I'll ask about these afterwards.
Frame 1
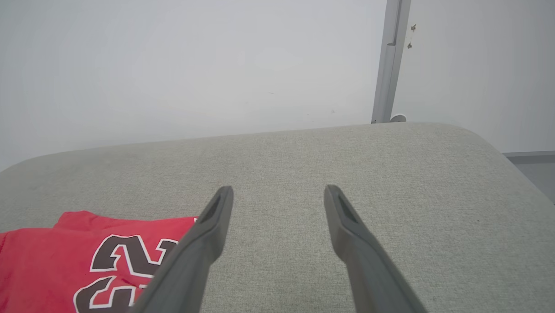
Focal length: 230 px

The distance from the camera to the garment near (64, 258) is 211 millimeters.
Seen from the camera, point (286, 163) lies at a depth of 355 millimeters.
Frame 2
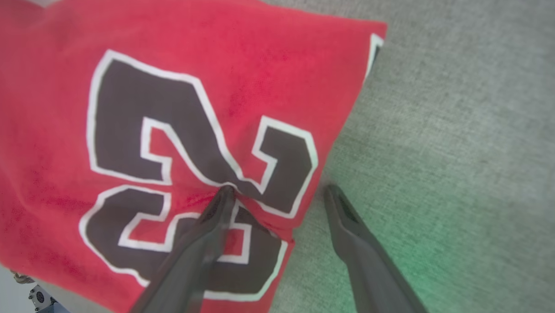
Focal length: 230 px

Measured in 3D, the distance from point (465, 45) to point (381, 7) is 35 millimeters.
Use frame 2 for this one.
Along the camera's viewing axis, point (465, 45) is 82 millimeters out.
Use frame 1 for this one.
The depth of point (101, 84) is 586 millimeters.
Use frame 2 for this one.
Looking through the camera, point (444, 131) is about 85 millimeters away.
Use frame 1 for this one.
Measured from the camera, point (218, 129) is 656 millimeters away.
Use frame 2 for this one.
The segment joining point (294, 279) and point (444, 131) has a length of 88 millimeters.
